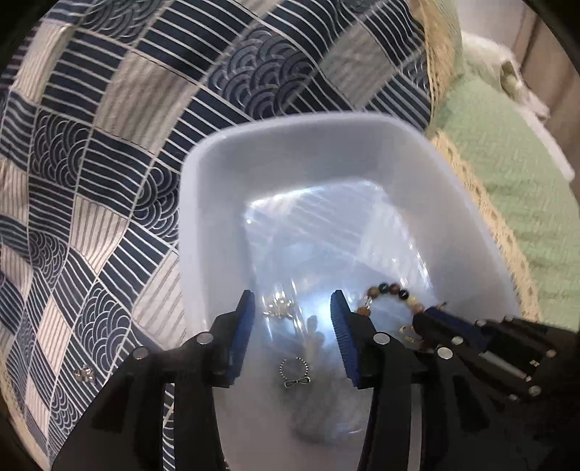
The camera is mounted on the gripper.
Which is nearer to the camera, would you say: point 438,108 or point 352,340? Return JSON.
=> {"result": "point 352,340"}
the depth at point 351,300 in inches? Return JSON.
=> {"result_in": 6.6}
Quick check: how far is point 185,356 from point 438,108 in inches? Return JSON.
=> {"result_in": 11.7}
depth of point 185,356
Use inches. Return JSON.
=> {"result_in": 2.6}
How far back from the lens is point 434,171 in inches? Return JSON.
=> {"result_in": 6.1}
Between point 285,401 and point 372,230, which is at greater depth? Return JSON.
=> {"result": "point 372,230"}
